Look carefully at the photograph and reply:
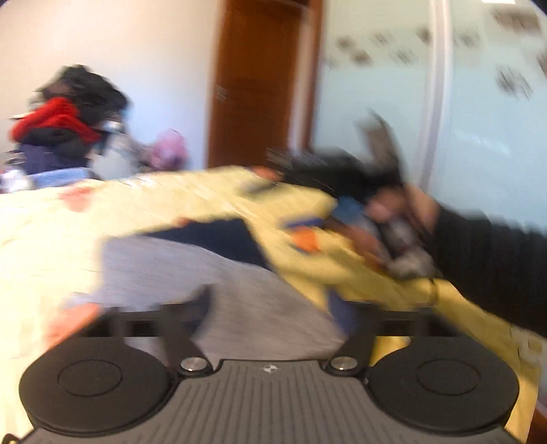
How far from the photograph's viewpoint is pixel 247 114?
7.586ft

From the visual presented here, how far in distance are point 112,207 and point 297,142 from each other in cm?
239.9

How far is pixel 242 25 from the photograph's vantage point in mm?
1876

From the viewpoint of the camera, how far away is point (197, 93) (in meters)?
2.051

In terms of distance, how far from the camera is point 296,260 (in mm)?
356

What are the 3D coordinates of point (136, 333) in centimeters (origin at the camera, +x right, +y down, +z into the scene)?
(-4.6, 3.7, 7.5)

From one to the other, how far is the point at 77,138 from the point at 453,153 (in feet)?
6.446

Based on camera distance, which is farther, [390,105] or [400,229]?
[390,105]

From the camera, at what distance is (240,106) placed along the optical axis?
2251mm

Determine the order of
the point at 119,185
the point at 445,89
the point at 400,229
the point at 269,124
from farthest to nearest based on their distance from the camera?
the point at 269,124
the point at 445,89
the point at 119,185
the point at 400,229

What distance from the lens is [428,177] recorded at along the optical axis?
829 millimetres

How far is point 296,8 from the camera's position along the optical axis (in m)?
1.986

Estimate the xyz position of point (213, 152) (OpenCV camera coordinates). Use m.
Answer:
(-0.528, -0.704, 2.313)

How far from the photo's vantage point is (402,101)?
86.0 cm

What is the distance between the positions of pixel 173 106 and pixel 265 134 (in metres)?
0.957

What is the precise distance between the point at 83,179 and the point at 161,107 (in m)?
1.633

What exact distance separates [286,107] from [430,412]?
2.745 m

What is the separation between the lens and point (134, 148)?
165.5 cm

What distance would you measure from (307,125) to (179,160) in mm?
1132

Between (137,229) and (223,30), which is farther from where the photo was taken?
(223,30)

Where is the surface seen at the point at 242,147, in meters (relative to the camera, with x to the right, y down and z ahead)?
(-0.263, -0.789, 2.425)

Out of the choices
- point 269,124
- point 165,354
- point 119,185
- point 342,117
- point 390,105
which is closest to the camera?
point 165,354

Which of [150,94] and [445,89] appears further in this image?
[150,94]
